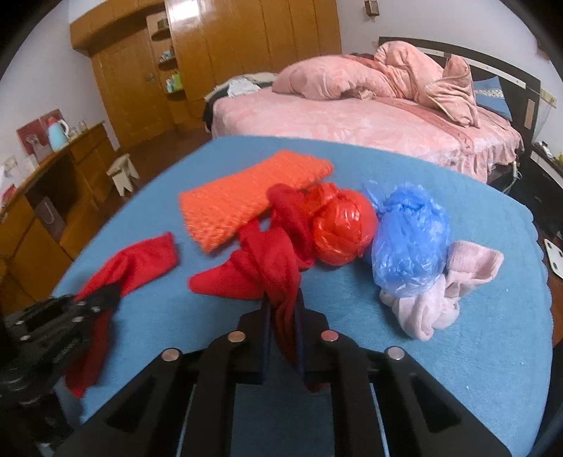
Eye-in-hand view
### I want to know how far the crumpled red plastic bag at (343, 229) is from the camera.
The camera is 12.3 cm from the crumpled red plastic bag at (343, 229).

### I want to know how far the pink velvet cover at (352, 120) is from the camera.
The camera is 51.9 cm from the pink velvet cover at (352, 120).

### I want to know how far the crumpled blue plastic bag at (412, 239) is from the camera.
The camera is 11.1 cm from the crumpled blue plastic bag at (412, 239).

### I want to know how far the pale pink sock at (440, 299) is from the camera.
The camera is 9.2 cm from the pale pink sock at (440, 299).

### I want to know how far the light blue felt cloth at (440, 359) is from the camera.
The camera is 9.3 cm from the light blue felt cloth at (440, 359).

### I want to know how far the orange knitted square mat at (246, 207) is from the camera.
The camera is 17.2 cm from the orange knitted square mat at (246, 207).

